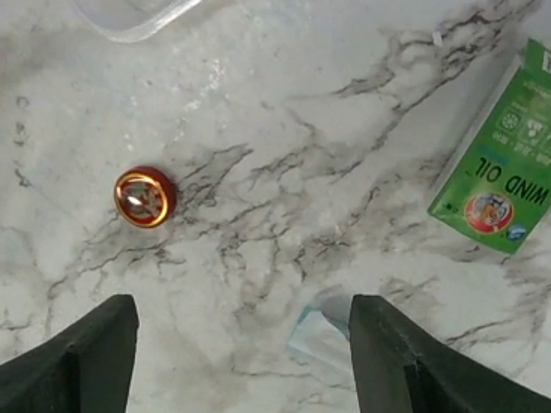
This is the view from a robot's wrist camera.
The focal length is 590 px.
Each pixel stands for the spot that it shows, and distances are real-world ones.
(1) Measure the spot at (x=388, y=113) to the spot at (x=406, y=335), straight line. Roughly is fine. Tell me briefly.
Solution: Roughly 12 cm.
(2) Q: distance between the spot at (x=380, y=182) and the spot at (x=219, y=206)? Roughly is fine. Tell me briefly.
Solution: 7 cm or so.
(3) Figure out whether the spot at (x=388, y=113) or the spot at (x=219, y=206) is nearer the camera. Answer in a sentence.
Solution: The spot at (x=388, y=113) sits closer.
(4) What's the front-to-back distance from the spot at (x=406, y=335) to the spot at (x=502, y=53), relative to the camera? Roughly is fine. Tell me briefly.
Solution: by 9 cm
